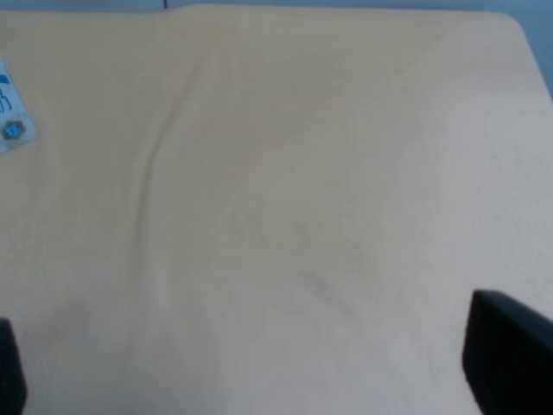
Query: Depth to pixel (x=238, y=323), please.
Result: 40.0 cm.
Query: Is pixel (x=251, y=223) more in the foreground than pixel (x=270, y=57)? (yes/no)
Result: Yes.
Query: Given pixel (x=323, y=139) and pixel (x=494, y=392), return the one closer to the camera.
Result: Pixel (x=494, y=392).
Query: Pixel (x=487, y=329) — depth?
Result: 11.0 cm.
Query: How far off is pixel (x=251, y=264) from pixel (x=487, y=329)?
Result: 32.6 cm.
Query: Let me know the depth of pixel (x=251, y=264).
Result: 42.9 cm.
Query: Tell me how far it is between pixel (x=251, y=223) and pixel (x=270, y=57).
Result: 21.6 cm.
